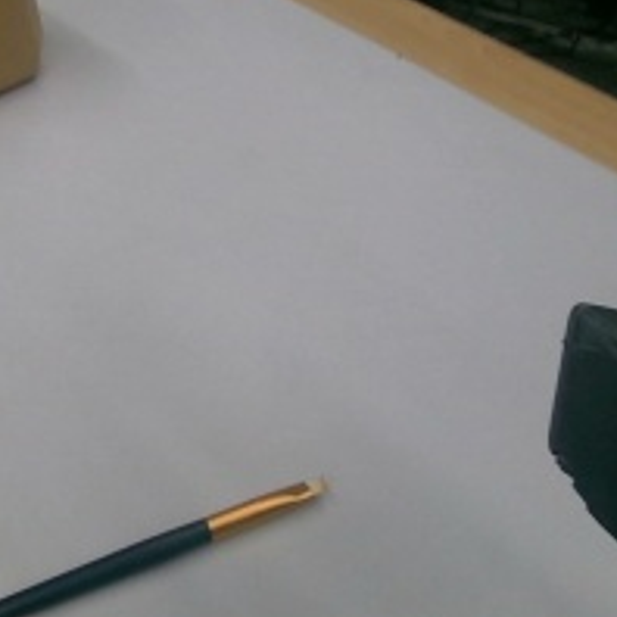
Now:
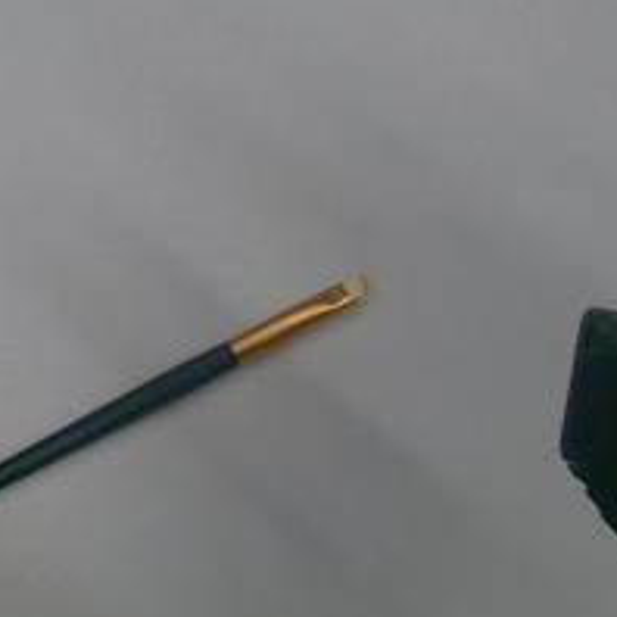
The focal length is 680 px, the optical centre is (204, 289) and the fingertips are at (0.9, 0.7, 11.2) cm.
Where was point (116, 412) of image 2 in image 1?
[97, 570]
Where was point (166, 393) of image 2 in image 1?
[145, 558]
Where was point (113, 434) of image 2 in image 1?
[88, 596]
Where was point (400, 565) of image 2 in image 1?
out of view
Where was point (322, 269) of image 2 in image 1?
[288, 469]
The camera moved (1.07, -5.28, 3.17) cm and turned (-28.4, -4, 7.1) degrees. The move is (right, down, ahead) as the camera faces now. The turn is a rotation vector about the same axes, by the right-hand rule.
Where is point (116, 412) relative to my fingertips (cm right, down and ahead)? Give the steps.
Match in image 1: (97, 570)
Lens distortion: small
Without the rotation = (97, 570) rotated by (28.4, 4, -7.1) degrees = (165, 225)
Shift in y = 225 − 412 = -187 px
Pixels from centre = 225 − 289 = -64 px
Depth = (focal length × move down − pixels from centre × move ahead) / shift = (680 × (-5.28) − (-64) × 3.17) / (-187) = (-3590.4 − (-202.88)) / (-187) = -3387.52 / (-187) = 18.1 cm
Right of the camera = (x − centre x) × depth / focal length = (116 − 204) × 18.1 / 680 = -2.3 cm
Down from the camera = (y − centre y) × depth / focal length = (412 − 289) × 18.1 / 680 = 3.3 cm
From the fingertips = (right, down, depth) − fingertips = (-2.3, 3.3, 18.1) − (0.9, 0.7, 11.2) = (-3.2, 2.6, 6.9) cm
Between the fingers? no
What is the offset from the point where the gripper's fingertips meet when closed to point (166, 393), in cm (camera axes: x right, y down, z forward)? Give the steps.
Match in image 1: (145, 558)
Lens distortion: small
Without the rotation = (145, 558) rotated by (28.4, 4, -7.1) degrees = (207, 210)
Shift in y = 210 − 393 = -183 px
Pixels from centre = 210 − 289 = -79 px
Depth = (focal length × move down − pixels from centre × move ahead) / shift = (680 × (-5.28) − (-79) × 3.17) / (-183) = (-3590.4 − (-250.43)) / (-183) = -3339.97 / (-183) = 18.3 cm
Right of the camera = (x − centre x) × depth / focal length = (166 − 204) × 18.3 / 680 = -1.0 cm
Down from the camera = (y − centre y) × depth / focal length = (393 − 289) × 18.3 / 680 = 2.8 cm
From the fingertips = (right, down, depth) − fingertips = (-1.0, 2.8, 18.3) − (0.9, 0.7, 11.2) = (-1.9, 2.1, 7.1) cm
Between the fingers? no
